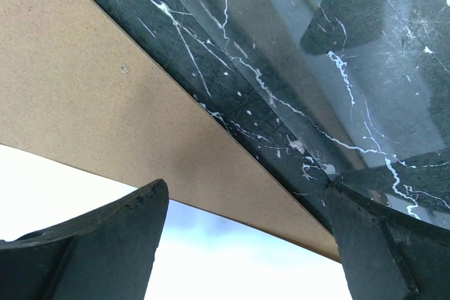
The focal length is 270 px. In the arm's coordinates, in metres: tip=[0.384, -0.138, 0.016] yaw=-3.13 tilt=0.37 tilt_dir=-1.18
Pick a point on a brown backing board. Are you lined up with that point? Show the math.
Brown backing board: at (112, 122)
Going straight down, the gripper lands at: (247, 181)
Offset right in the picture ≈ -0.074 m
Offset up in the picture ≈ 0.031 m
Picture right, in the arm's axes = (cos(yaw), sin(yaw)) = (cos(-3.13), sin(-3.13)) = (-1.000, -0.012)
Picture up, in the arm's axes = (-sin(yaw), cos(yaw)) = (0.012, -1.000)
Move = offset right × picture right + offset up × picture up = -0.074 × (-1.000, -0.012) + 0.031 × (0.012, -1.000) = (0.074, -0.030) m
New position = tip + move = (0.384, -0.138) + (0.074, -0.030) = (0.458, -0.168) m
Length of the move = √(0.074² + (-0.030)²) = 0.080 m
Lined up (within 0.02 m)? 0.080 ≥ 0.02, so no
